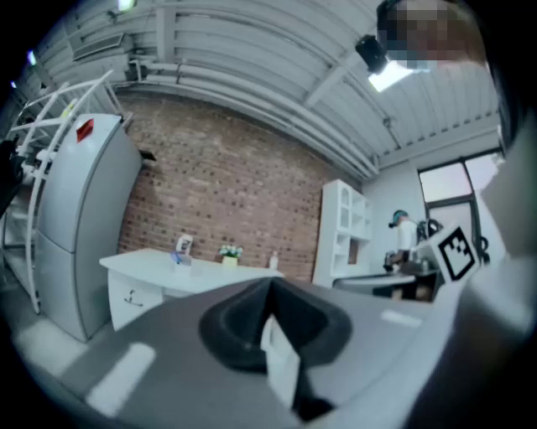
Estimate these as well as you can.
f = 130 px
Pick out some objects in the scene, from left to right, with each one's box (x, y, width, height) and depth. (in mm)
- white bottle: [175, 235, 18, 21], 879 mm
- potted flower plant: [219, 245, 23, 21], 1018 mm
- white bottle: [268, 251, 11, 19], 1182 mm
- white shelf cabinet: [314, 180, 58, 107], 1447 mm

